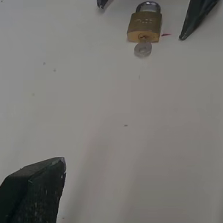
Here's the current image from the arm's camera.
- Not the length, the width: how wide is the padlock at pixel 144,24?
- 2.3 centimeters.
- For this image, determine the depth of the padlock at pixel 144,24.
- 20.3 centimeters.
